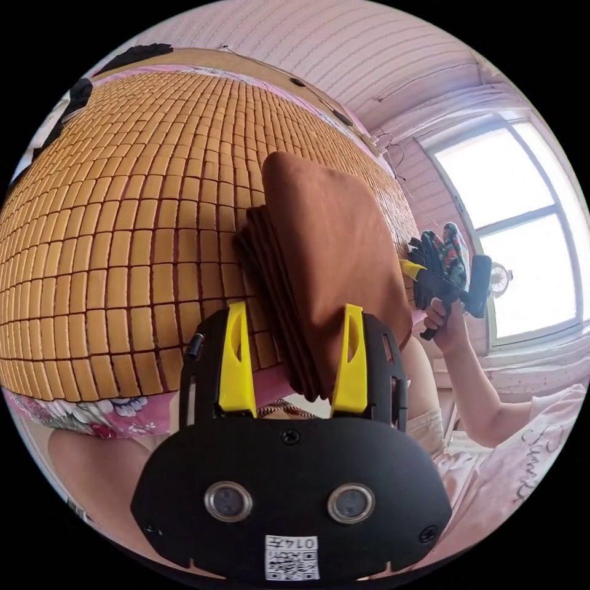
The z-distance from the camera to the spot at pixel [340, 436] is 1.8 inches.
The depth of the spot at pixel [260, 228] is 5.7 inches.
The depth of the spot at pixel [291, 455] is 1.6 inches.
